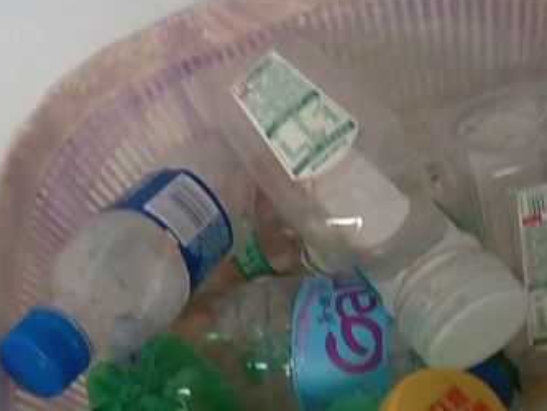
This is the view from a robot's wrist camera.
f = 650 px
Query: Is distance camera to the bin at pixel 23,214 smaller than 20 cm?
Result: no
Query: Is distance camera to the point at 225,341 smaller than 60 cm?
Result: yes
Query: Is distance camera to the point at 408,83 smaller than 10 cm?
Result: no
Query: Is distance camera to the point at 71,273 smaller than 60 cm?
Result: yes
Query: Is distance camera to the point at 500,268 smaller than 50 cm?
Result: yes
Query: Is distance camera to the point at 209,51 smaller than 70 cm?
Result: yes
